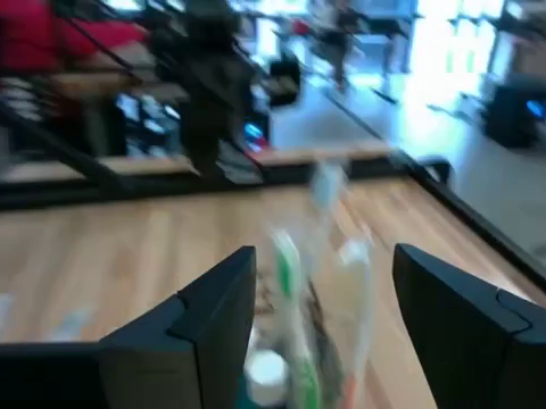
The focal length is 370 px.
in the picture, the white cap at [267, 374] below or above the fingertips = below
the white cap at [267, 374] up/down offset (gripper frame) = down by 111 millimeters
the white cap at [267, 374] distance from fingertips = 133 millimeters
